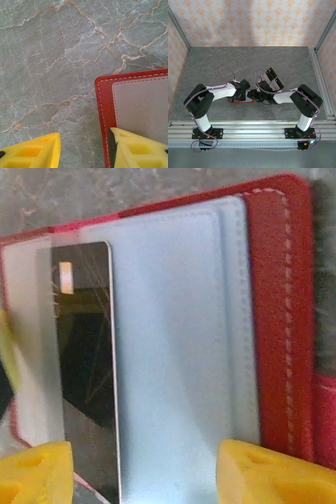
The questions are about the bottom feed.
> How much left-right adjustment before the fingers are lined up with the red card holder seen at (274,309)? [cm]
My estimate is 2.8 centimetres to the right.
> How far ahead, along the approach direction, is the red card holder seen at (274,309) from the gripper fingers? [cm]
Something like 0.5 centimetres.
